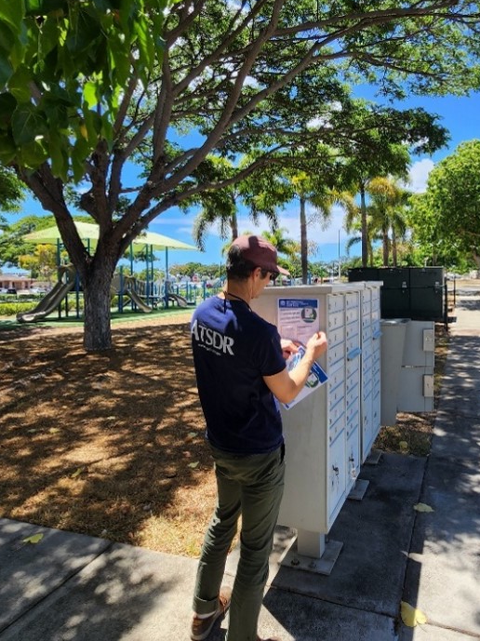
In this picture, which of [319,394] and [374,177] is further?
[374,177]

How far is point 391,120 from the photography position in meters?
9.96

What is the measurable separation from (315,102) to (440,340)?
662 centimetres

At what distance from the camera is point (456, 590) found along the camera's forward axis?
9.48 ft

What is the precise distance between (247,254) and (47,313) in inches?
730

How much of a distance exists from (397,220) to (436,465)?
3358cm

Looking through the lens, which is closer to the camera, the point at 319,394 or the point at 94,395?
the point at 319,394

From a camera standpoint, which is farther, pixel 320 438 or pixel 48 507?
pixel 48 507

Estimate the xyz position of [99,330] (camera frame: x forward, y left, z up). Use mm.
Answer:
(10813, 2857, -168)

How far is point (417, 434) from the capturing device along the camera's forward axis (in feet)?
18.0

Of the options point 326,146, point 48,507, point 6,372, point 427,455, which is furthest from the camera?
point 326,146

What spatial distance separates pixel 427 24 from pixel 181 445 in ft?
27.1

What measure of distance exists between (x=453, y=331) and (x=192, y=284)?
23954 mm

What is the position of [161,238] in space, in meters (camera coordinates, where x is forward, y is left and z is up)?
(21.65, 3.26, 3.55)

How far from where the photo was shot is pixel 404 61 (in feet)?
30.3

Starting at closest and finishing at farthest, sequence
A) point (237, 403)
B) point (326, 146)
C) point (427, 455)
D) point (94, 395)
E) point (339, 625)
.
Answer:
point (237, 403), point (339, 625), point (427, 455), point (94, 395), point (326, 146)

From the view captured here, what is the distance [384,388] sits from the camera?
4647 mm

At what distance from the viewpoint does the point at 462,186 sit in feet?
76.8

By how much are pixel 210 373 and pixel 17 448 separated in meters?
3.85

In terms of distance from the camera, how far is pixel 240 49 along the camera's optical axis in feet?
30.9

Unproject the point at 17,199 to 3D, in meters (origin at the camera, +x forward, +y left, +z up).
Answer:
(17.18, 7.25, 4.05)

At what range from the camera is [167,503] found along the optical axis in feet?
13.3

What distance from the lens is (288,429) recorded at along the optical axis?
2954 millimetres
